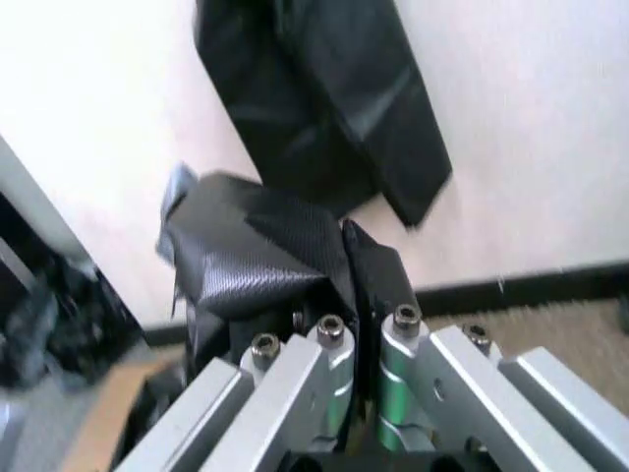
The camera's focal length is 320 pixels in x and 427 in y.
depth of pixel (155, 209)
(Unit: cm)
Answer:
58
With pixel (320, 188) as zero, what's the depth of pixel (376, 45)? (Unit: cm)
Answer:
-9
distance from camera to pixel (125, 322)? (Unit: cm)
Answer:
81
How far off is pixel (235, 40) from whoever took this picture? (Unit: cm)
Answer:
33
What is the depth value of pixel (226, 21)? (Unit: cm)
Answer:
32
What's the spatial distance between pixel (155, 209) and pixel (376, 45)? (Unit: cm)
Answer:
45
